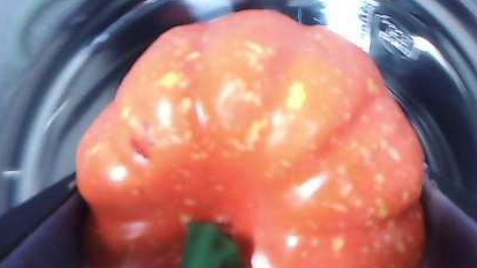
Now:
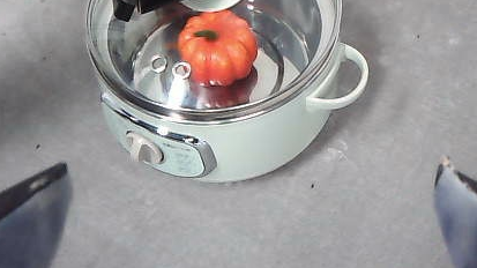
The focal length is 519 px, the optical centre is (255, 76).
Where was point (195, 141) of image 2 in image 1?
out of view
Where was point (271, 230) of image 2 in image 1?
out of view
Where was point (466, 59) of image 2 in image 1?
out of view
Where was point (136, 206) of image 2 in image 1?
out of view
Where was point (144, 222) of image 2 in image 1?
out of view
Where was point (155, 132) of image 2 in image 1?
out of view
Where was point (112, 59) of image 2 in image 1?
hidden
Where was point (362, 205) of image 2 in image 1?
out of view
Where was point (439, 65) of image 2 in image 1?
out of view
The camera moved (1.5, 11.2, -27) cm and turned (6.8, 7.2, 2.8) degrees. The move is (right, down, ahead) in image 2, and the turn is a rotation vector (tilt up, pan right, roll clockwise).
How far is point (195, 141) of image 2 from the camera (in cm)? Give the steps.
In image 1: out of view, so can't triangulate
Depth by eye ≈ 43.9 cm
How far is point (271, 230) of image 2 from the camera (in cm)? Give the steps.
In image 1: out of view, so can't triangulate
Depth by eye ≈ 50.5 cm
